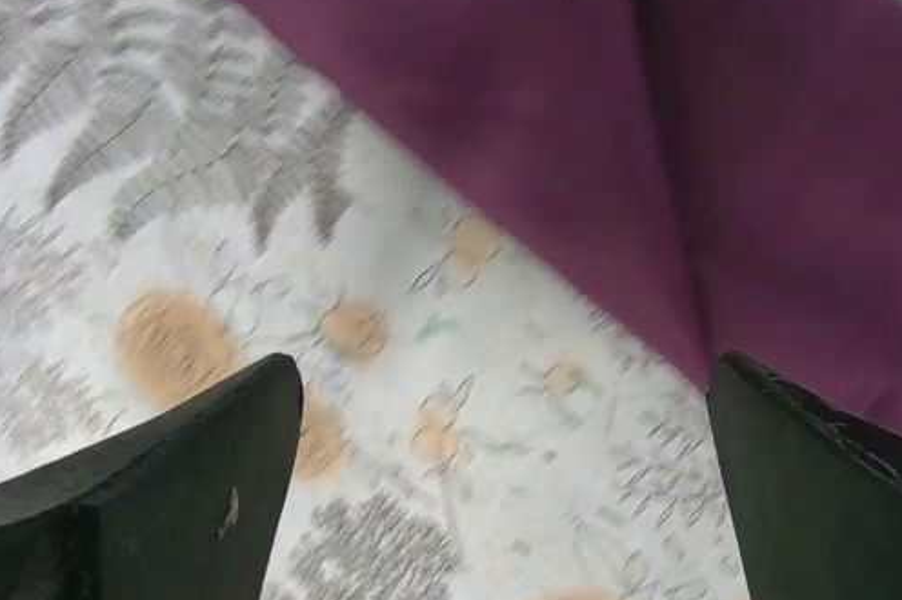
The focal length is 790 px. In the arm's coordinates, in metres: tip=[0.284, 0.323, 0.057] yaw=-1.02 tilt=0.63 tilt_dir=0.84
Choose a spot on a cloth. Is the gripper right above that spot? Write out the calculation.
Cloth: at (802, 191)
Spot straight below the gripper: (548, 289)
Offset right in the image ≈ 0.057 m
Offset up in the image ≈ 0.028 m
Image right, in the arm's axes = (cos(yaw), sin(yaw)) = (cos(-1.02), sin(-1.02)) = (0.523, -0.852)
Image up, in the arm's axes = (-sin(yaw), cos(yaw)) = (0.852, 0.523)
Move = offset right * image right + offset up * image up = 0.057 * (0.523, -0.852) + 0.028 * (0.852, 0.523) = (0.054, -0.034) m
Goal = tip + move = (0.284, 0.323) + (0.054, -0.034) = (0.338, 0.289) m
Distance to move = sqrt(0.054^2 + (-0.034)^2) = 0.064 m
Lined up (within 0.02 m)? 0.064 >= 0.02, so no
